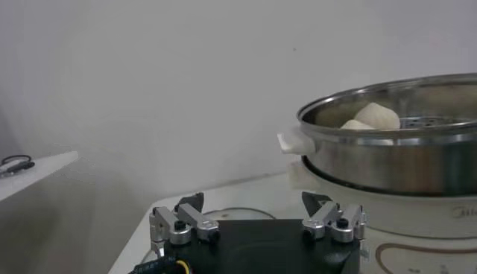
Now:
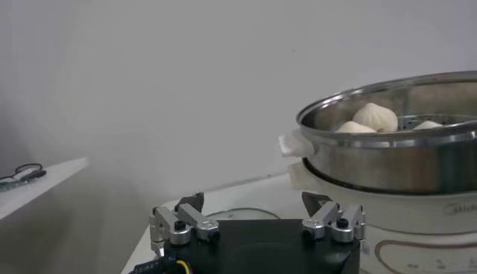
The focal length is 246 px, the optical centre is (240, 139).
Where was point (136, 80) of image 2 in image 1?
[133, 73]
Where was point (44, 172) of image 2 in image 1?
[32, 164]
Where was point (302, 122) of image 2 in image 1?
[303, 119]
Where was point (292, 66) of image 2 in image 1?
[293, 65]
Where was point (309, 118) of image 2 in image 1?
[310, 116]
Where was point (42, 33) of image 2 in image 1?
[37, 21]
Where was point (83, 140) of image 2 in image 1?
[75, 133]
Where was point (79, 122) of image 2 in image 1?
[72, 114]
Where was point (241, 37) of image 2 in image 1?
[242, 33]
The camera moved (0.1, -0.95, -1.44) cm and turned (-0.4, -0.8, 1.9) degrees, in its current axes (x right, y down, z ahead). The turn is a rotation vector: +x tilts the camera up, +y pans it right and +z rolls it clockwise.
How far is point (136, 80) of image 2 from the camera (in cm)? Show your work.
In image 1: (133, 73)
Lens distortion: small
Without the rotation = (133, 73) rotated by (0.4, 0.8, -1.9) degrees = (135, 75)
Shift in y = 75 - 80 = -5 px, too small to triangulate
Depth by eye ≈ 64.3 cm
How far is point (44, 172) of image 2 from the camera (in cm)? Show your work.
In image 1: (32, 164)
Lens distortion: small
Without the rotation = (32, 164) rotated by (0.4, 0.8, -1.9) degrees = (39, 169)
Shift in x = 39 - 44 = -5 px, too small to triangulate
Depth by eye ≈ 54.3 cm
